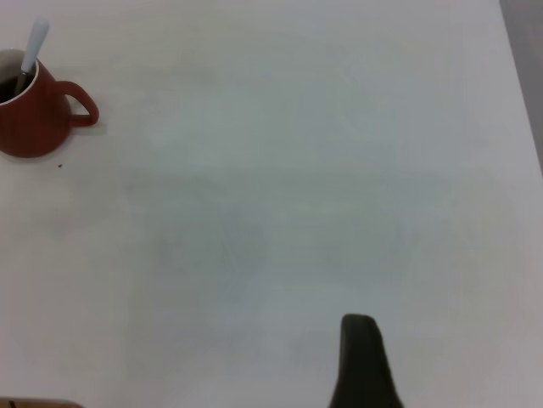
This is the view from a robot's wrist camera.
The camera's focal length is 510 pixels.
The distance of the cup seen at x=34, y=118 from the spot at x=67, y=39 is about eighteen centimetres.
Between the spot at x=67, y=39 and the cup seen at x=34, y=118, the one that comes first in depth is the cup seen at x=34, y=118.
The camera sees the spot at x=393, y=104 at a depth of sixty-one centimetres.
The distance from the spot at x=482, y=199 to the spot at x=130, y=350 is thirty-eight centimetres.
